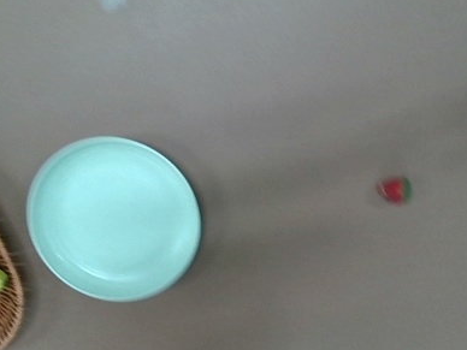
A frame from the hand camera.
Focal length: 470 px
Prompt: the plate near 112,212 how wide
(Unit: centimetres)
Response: 20.4 cm.

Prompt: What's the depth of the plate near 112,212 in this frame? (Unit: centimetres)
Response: 55.8 cm.

